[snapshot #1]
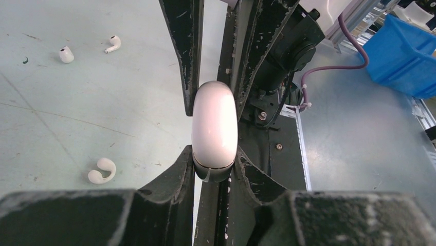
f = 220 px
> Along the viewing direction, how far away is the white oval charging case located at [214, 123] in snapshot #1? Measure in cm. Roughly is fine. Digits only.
11
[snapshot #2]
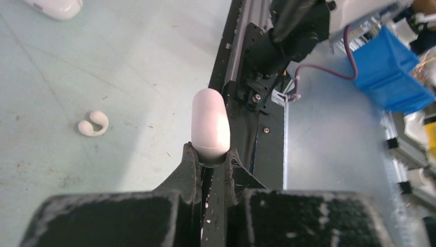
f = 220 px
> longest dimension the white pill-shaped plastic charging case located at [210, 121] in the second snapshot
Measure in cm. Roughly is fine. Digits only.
5
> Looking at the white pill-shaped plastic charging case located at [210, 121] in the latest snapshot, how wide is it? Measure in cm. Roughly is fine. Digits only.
2
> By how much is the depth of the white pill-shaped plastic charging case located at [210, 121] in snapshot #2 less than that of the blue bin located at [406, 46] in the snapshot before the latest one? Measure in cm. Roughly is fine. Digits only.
39
